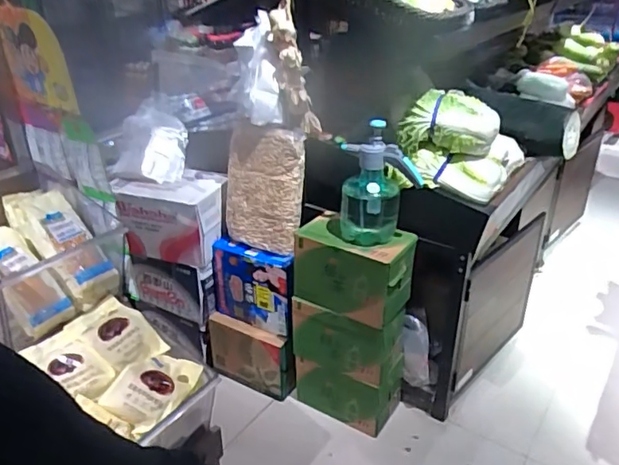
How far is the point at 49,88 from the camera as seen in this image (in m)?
1.012

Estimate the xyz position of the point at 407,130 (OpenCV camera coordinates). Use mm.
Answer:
(271, -280, 1493)

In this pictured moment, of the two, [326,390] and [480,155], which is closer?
[480,155]

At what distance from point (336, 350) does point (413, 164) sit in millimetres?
619

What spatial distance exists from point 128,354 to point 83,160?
38.2cm

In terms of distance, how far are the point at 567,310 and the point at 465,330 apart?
2.583 ft

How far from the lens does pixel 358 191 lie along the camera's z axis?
1.522 metres

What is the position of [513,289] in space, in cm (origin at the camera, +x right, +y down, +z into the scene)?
(72.5, 20.2, 192.3)

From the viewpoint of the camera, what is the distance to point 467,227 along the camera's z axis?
144.9 cm

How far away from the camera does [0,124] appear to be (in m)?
1.189

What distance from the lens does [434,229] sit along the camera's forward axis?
1.510 meters

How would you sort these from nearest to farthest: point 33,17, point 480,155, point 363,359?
point 33,17
point 480,155
point 363,359

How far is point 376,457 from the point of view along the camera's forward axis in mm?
1691

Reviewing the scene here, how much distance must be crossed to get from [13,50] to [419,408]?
1.547 m

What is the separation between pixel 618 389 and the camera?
73.98 inches

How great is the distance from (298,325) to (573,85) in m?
1.467

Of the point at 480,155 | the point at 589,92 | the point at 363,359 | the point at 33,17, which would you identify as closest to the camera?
the point at 33,17

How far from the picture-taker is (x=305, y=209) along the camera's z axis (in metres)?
1.817

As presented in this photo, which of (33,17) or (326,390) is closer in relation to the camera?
(33,17)

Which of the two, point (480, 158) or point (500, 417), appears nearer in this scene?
point (480, 158)

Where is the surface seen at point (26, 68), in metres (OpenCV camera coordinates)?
(-0.537, -0.310, 1.028)

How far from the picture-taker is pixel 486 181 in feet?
4.740

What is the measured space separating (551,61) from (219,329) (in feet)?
5.733
